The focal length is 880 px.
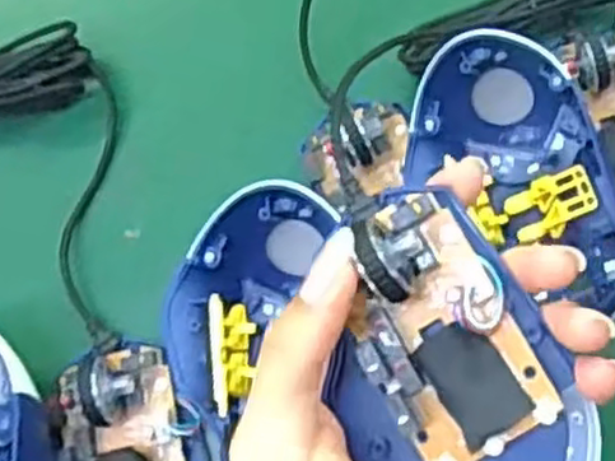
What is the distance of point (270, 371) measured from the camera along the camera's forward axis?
252 millimetres

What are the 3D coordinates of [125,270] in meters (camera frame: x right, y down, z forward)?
(-0.072, 0.016, 0.396)

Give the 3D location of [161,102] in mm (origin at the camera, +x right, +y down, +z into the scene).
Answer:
(-62, -58, 413)

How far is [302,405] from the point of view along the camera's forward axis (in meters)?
0.252

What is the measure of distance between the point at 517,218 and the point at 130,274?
0.164m

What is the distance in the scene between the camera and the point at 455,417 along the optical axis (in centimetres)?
26.2

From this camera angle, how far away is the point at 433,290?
0.267 m

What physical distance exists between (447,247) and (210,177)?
16.4cm

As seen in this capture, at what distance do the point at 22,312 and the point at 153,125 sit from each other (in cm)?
9.4

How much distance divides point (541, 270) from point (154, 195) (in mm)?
203

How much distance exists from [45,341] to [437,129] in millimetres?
179

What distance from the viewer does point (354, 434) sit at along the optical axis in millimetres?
278

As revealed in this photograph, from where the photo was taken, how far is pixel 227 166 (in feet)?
1.330

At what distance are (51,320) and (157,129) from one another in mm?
91

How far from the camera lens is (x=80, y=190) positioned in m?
0.408

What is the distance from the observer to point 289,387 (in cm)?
24.9

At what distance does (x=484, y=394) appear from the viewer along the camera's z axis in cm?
26.0

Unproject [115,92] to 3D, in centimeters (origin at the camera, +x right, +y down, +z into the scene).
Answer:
(-8.1, -6.2, 41.4)
